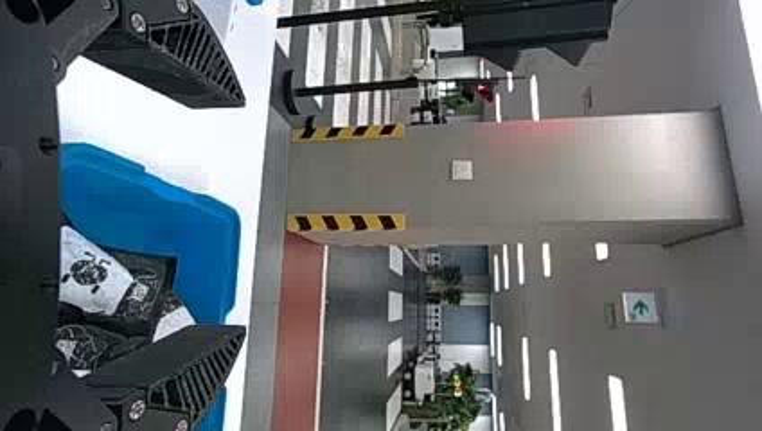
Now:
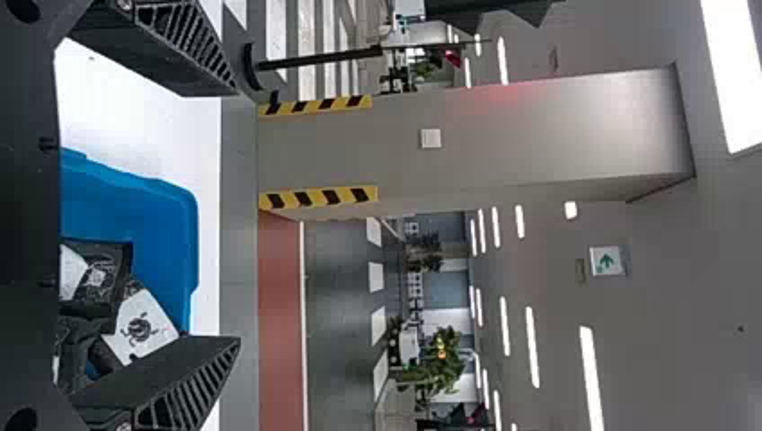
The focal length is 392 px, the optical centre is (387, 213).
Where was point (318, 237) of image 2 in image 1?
[341, 262]
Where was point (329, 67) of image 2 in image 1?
[363, 96]
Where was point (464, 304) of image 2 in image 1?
[483, 341]
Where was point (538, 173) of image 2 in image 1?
[571, 211]
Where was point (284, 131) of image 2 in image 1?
[318, 156]
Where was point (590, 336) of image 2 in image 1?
[619, 387]
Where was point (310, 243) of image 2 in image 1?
[332, 267]
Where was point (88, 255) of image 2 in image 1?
[134, 268]
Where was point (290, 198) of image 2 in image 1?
[317, 221]
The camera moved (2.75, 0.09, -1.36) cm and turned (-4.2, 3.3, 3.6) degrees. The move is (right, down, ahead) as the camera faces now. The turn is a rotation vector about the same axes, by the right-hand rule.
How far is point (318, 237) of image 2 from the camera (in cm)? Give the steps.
Same point in image 1: (341, 262)
Lens distortion: small
With the camera's turn undone = (341, 262) rotated by (4.2, -3.3, -3.6) degrees = (321, 237)
Shift in x = 321 - 318 = 3 px, too small to triangulate
Depth ~ 416.0 cm
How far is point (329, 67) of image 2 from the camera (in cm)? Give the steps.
Same point in image 1: (363, 96)
Lens distortion: small
With the camera's turn undone = (363, 96) rotated by (4.2, -3.3, -3.6) degrees = (331, 66)
Shift in x = 331 - 329 = 2 px, too small to triangulate
Depth ~ 488.6 cm
